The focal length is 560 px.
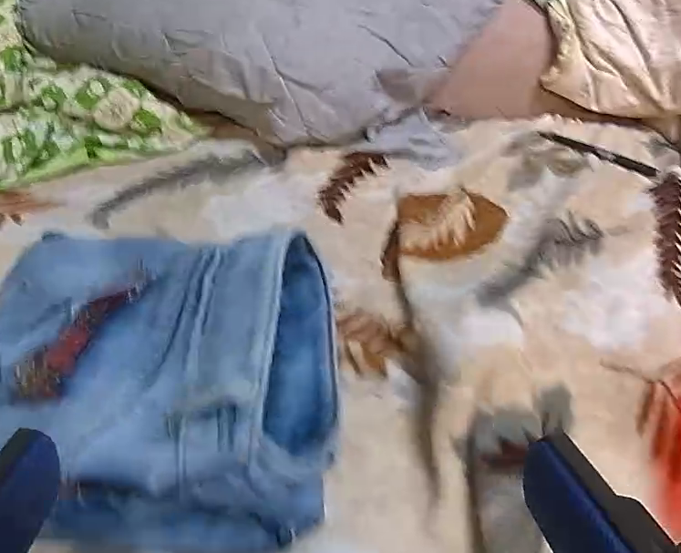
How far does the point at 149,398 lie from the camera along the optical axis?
10.09 inches

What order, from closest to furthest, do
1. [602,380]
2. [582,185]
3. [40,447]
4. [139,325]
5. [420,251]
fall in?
[40,447] < [139,325] < [602,380] < [420,251] < [582,185]

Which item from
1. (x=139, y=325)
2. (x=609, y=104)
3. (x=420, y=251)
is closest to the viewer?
(x=139, y=325)

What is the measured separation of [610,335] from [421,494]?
7.96 inches

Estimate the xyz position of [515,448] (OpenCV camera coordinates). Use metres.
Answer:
(0.091, 0.088, 0.269)

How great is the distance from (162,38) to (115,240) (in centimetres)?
30.5

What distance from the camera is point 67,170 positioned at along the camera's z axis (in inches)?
22.09

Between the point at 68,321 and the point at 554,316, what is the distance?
0.334 m

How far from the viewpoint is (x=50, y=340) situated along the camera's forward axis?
0.275m

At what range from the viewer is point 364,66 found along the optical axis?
548 millimetres

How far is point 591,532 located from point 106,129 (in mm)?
632

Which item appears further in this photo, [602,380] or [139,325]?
[602,380]

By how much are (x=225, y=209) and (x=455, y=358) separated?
0.282 meters

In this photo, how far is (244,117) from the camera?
0.590 metres

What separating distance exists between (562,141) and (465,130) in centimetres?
12.4

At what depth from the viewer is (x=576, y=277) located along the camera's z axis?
438 mm

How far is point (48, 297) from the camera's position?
303 mm

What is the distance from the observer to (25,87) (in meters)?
0.579

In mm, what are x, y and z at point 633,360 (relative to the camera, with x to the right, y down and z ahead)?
(213, 60, 364)

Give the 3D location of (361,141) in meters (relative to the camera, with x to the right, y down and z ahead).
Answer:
(0.024, -0.145, 0.592)

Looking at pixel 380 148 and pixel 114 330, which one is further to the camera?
pixel 380 148

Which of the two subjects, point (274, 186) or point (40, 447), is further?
point (274, 186)

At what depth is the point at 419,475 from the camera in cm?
29.2
